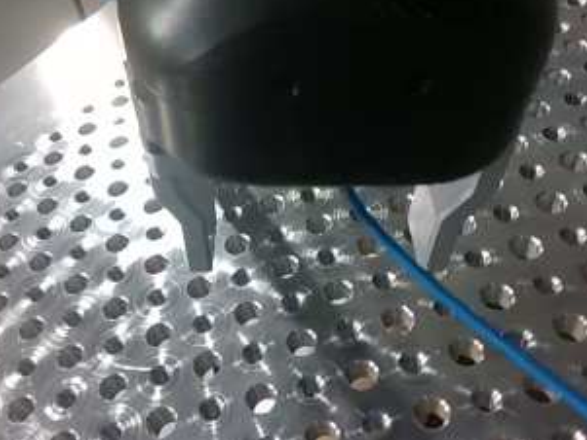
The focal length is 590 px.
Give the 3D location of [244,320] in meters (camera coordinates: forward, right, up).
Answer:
(0.181, -0.015, -0.031)

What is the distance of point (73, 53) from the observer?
0.299m

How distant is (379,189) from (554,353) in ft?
0.246

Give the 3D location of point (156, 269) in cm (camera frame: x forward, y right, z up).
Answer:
(19.9, -4.6, -1.7)

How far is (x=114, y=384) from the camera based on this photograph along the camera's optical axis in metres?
0.173

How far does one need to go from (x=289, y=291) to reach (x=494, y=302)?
0.198 feet

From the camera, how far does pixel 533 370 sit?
15.2 cm

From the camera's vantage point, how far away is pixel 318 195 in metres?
0.207

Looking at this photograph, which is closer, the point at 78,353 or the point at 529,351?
the point at 529,351

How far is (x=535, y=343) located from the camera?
0.524 feet

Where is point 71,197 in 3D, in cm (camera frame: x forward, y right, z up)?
(22.9, -8.7, 0.9)

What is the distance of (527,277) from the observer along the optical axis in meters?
0.173

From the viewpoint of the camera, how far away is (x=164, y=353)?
6.96 inches

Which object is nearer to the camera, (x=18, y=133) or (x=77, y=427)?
(x=77, y=427)

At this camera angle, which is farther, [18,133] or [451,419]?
[18,133]

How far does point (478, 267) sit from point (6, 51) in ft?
5.994

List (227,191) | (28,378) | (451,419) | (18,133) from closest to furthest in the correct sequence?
(451,419)
(28,378)
(227,191)
(18,133)

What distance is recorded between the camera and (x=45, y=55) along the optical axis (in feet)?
0.992

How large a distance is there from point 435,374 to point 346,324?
0.029 m

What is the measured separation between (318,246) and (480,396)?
6.7cm

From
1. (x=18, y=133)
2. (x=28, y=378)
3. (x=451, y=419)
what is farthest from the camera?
(x=18, y=133)

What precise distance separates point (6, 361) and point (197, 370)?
0.064 meters

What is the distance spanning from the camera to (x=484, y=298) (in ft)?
0.570
